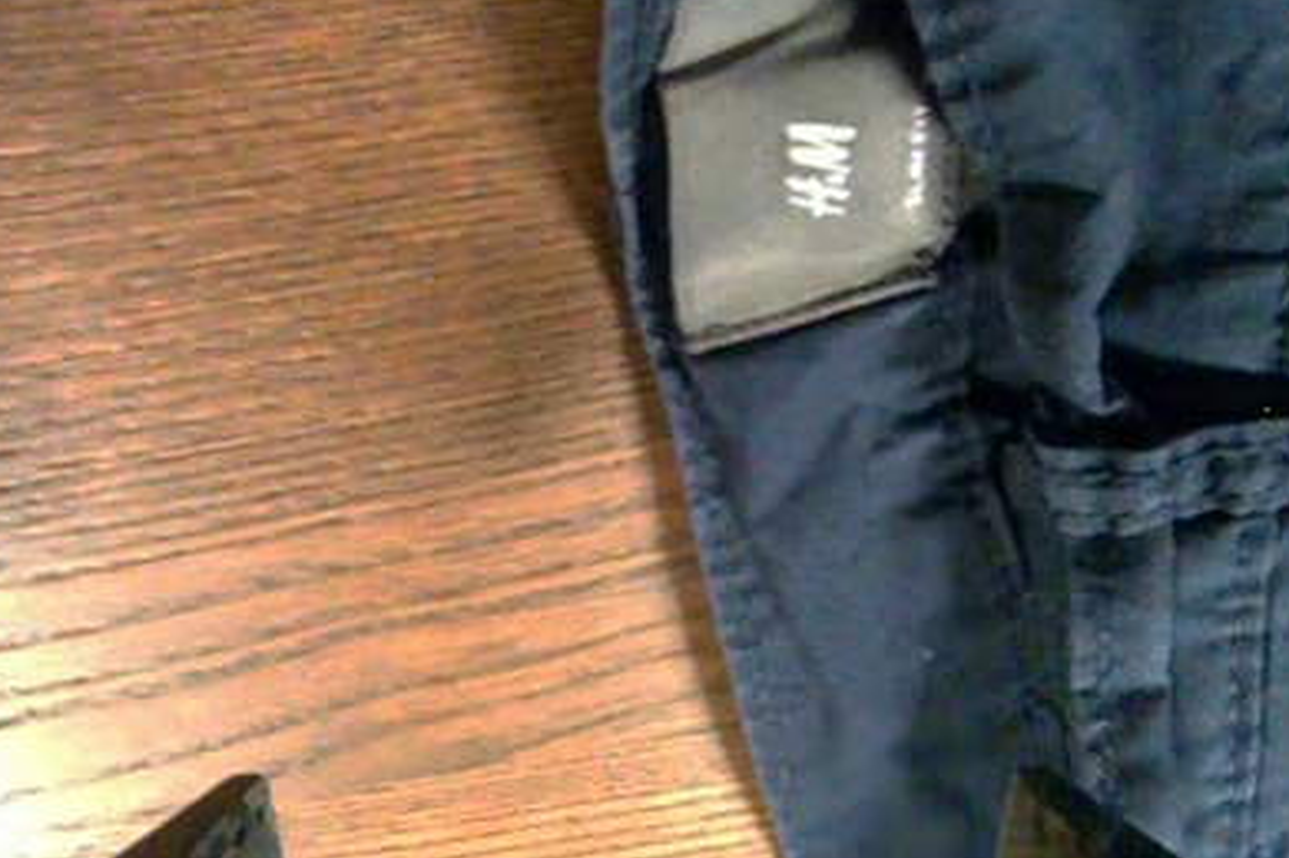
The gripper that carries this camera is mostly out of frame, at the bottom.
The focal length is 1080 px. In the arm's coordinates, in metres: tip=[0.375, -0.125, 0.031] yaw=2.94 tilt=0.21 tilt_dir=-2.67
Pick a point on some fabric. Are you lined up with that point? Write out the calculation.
Fabric: pixel (1194, 508)
Spot straight below the gripper: (588, 613)
Gap right in the picture ~ 0.078 m
Gap up in the picture ~ 0.013 m
Picture right, in the arm's axes = (cos(yaw), sin(yaw)) = (cos(2.94), sin(2.94)) = (-0.980, 0.200)
Picture up, in the arm's axes = (-sin(yaw), cos(yaw)) = (-0.200, -0.980)
Move = gap right * picture right + gap up * picture up = 0.078 * (-0.980, 0.200) + 0.013 * (-0.200, -0.980) = (-0.079, 0.003) m
New position = tip + move = (0.375, -0.125) + (-0.079, 0.003) = (0.296, -0.122) m
Distance to move = sqrt((-0.079)**2 + 0.003**2) = 0.079 m
Lined up (within 0.02 m)? 0.079 >= 0.02, so no
